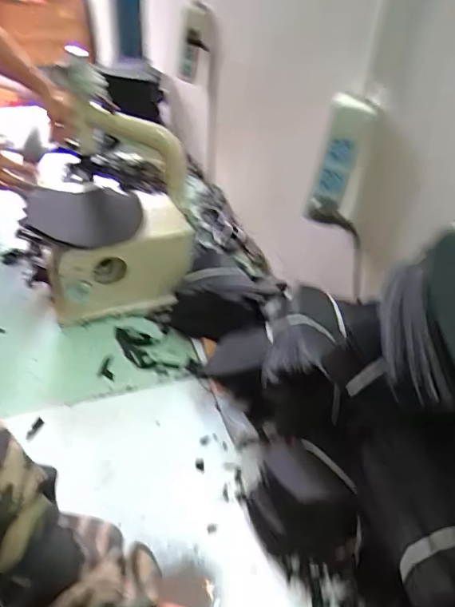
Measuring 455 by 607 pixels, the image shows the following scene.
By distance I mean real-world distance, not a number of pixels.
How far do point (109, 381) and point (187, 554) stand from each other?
0.273 meters

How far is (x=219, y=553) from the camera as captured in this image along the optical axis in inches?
20.18

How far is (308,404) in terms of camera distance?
0.526 metres

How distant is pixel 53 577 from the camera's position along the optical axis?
358mm

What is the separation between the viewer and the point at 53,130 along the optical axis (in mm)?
912

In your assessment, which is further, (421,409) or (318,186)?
(318,186)

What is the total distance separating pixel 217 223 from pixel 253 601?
30.22 inches

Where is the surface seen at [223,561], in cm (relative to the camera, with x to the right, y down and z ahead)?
(-0.5, 28.8, 50.6)

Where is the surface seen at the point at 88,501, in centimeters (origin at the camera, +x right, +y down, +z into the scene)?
(-16.7, 23.8, 54.4)

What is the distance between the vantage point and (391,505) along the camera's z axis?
45.8 cm

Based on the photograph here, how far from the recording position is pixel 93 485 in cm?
55.8

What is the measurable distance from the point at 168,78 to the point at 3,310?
0.799 m

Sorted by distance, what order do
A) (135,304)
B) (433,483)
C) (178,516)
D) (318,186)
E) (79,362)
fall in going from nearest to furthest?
(433,483), (178,516), (318,186), (79,362), (135,304)

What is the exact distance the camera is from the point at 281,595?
484 millimetres

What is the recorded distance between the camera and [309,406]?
1.727 feet

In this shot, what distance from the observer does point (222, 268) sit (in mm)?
771

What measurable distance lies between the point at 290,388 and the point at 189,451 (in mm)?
172

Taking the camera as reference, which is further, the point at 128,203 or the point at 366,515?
the point at 128,203

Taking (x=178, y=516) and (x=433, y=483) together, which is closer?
(x=433, y=483)

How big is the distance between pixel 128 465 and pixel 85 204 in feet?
1.449

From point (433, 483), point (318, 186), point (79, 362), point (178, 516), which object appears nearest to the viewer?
point (433, 483)

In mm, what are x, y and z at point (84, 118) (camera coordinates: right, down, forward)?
(-255, -329, 808)

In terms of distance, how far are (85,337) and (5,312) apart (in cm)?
14.7
